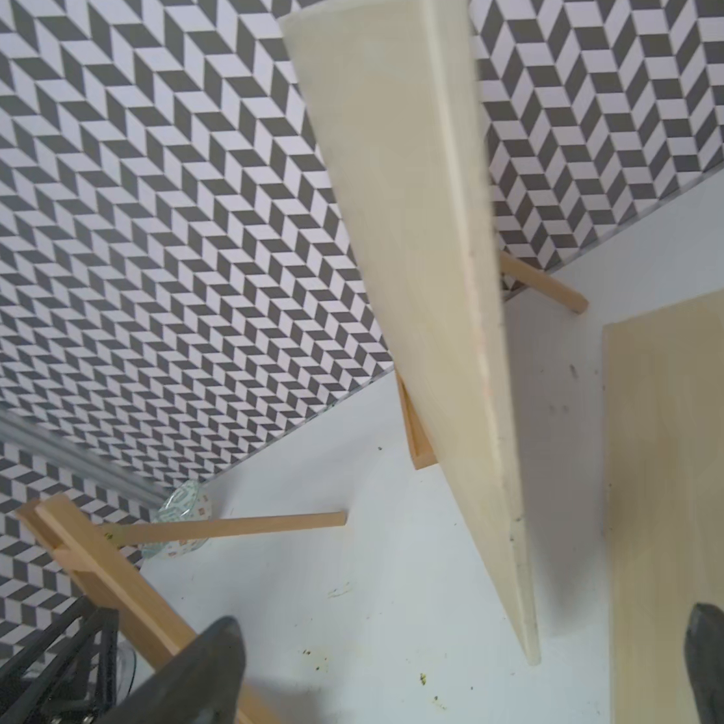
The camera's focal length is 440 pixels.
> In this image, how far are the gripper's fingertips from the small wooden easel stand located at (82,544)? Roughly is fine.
about 11 in
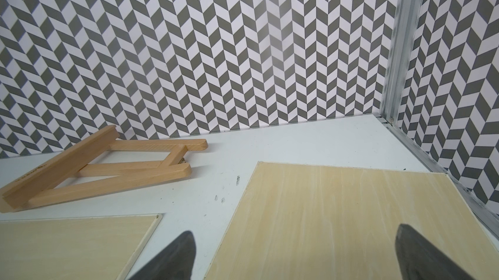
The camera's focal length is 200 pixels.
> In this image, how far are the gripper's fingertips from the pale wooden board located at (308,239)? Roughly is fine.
about 6 in
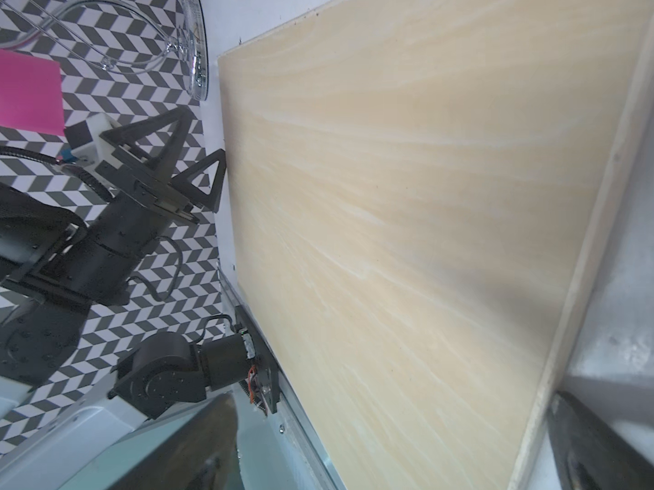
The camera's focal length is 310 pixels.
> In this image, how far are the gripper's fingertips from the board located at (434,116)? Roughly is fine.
about 4 in
